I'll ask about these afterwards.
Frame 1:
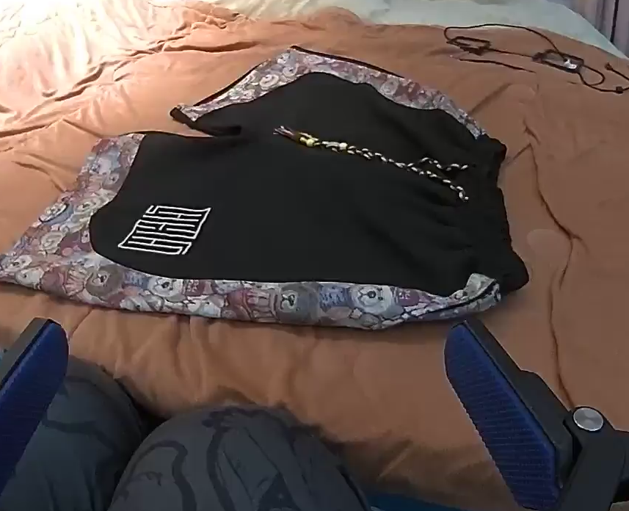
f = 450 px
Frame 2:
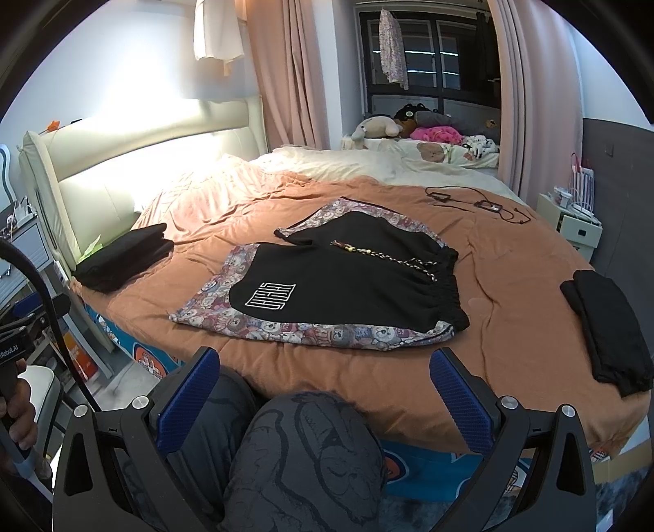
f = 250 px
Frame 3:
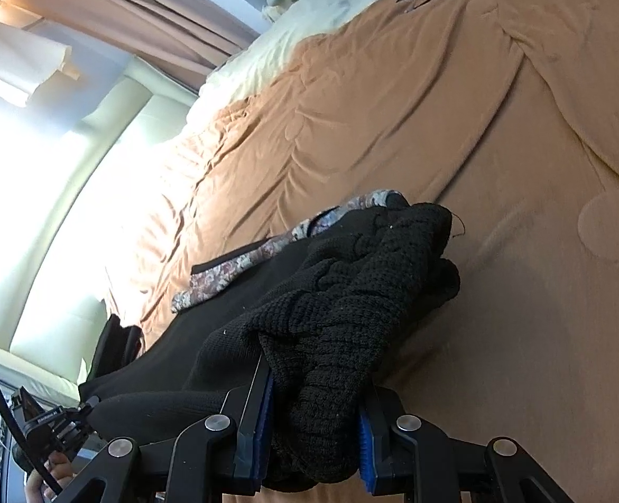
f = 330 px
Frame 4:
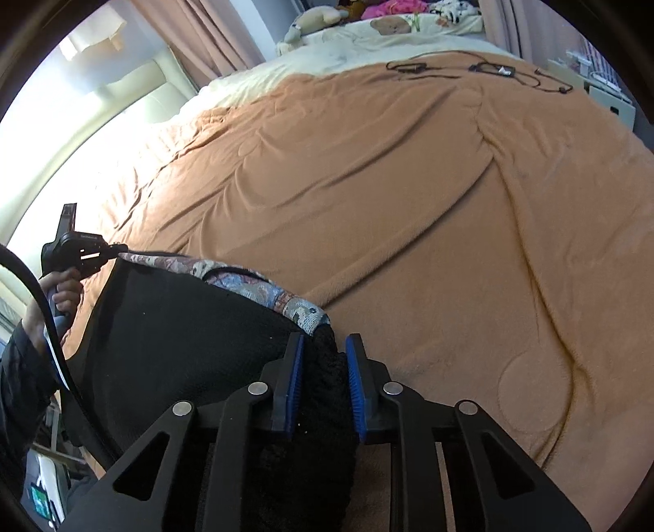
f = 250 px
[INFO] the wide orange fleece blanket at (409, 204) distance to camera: 22.2 cm
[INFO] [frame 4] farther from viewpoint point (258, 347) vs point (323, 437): point (258, 347)
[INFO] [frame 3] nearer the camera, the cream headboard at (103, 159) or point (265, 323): point (265, 323)
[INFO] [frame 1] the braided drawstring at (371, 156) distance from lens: 40.9 cm
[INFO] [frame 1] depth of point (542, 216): 35.4 cm
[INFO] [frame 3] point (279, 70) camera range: 91.3 cm
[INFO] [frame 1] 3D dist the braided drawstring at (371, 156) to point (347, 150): 2.5 cm
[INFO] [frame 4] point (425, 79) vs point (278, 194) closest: point (278, 194)
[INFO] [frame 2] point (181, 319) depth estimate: 33.2 cm
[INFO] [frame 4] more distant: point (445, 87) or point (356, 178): point (445, 87)
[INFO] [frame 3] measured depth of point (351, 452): 8.6 cm
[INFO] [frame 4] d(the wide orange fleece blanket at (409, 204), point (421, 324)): 11.5 cm
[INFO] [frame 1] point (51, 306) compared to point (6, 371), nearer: point (6, 371)
